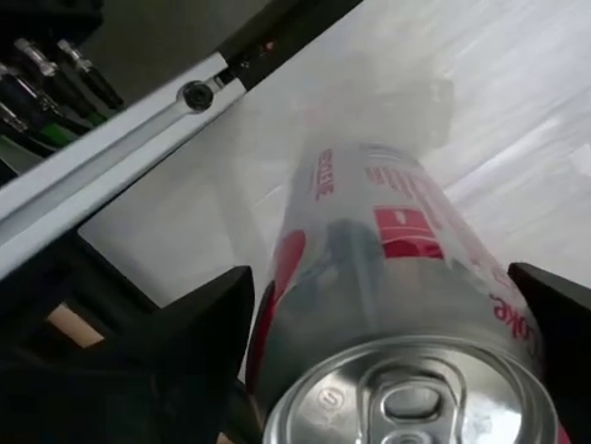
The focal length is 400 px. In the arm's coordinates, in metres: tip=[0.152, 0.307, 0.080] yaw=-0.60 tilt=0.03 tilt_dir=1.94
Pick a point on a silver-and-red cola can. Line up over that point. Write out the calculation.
Silver-and-red cola can: at (405, 247)
Spot straight below the gripper: (378, 291)
Offset right in the image ≈ 0.004 m
Offset up in the image ≈ 0.021 m
Image right, in the arm's axes = (cos(yaw), sin(yaw)) = (cos(-0.60), sin(-0.60)) = (0.825, -0.565)
Image up, in the arm's axes = (-sin(yaw), cos(yaw)) = (0.565, 0.825)
Move = offset right × image right + offset up × image up = 0.004 × (0.825, -0.565) + 0.021 × (0.565, 0.825) = (0.015, 0.015) m
New position = tip + move = (0.152, 0.307) + (0.015, 0.015) = (0.167, 0.322) m
Length of the move = √(0.015² + 0.015²) = 0.021 m
Already lined up (within 0.02 m)? 0.021 ≥ 0.02, so no
